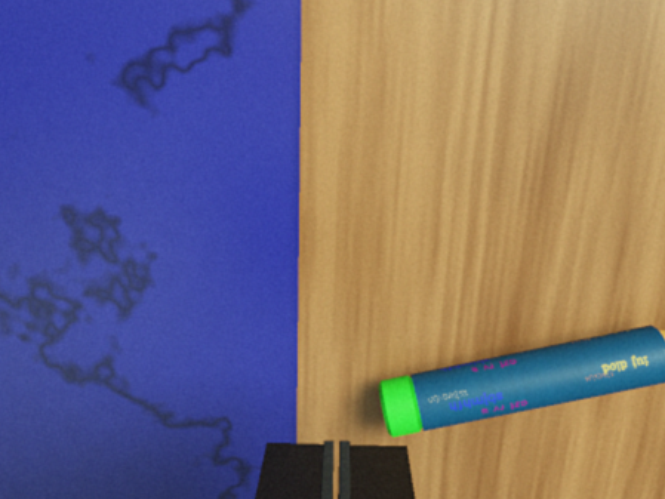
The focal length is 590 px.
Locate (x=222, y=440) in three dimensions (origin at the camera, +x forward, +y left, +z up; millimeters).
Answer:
(164, 31, -54)

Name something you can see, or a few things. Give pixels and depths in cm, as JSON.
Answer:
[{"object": "marker", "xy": [539, 378], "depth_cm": 14.2}]

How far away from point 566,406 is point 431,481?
0.144 feet

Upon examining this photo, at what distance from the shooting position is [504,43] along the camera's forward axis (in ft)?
0.431

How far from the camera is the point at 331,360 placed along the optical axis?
15.6 cm

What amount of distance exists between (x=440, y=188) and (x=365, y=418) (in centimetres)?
6.7

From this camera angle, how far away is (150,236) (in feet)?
0.479

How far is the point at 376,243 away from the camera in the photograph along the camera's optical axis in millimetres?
146

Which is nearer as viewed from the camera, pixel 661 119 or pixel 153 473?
pixel 661 119

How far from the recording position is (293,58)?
0.437 feet

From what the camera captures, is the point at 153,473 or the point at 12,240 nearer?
the point at 12,240

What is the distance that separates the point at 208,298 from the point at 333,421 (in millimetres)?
49

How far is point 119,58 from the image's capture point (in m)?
0.133

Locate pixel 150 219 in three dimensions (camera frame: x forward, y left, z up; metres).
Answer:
(0.145, 0.045, 0.007)

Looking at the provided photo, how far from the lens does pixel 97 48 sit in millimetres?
133

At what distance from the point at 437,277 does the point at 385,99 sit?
0.151ft

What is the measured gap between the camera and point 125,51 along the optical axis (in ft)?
0.435

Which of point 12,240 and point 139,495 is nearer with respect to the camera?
point 12,240
